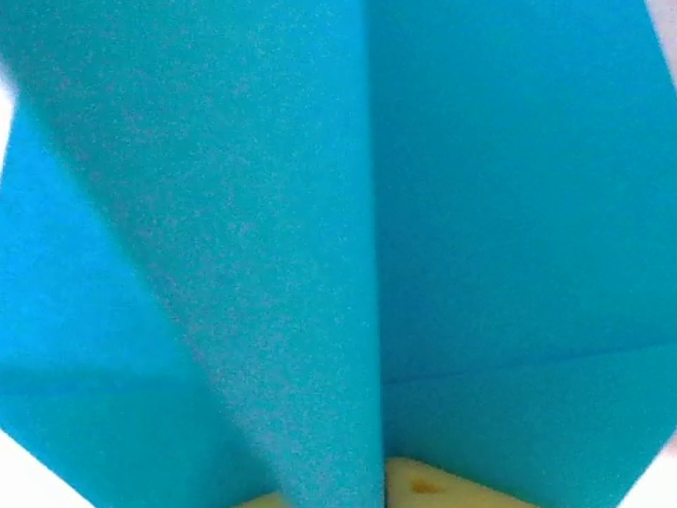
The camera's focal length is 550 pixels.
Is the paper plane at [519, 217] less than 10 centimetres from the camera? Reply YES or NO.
YES.
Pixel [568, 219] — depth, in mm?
The depth is 61 millimetres.
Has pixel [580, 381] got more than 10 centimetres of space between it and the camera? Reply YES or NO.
NO.
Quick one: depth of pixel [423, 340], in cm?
It's roughly 6.4 centimetres from the lens.
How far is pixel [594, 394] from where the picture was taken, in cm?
About 6.4 centimetres from the camera.
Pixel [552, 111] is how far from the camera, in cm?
It's 6.1 centimetres away.
